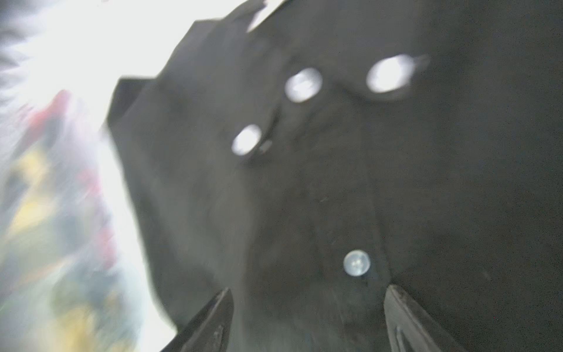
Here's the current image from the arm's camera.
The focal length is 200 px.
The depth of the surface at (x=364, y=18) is 10.2 centimeters.
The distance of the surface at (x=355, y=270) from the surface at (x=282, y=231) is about 4.2 centimeters.
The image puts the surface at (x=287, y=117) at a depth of 11.7 centimeters.
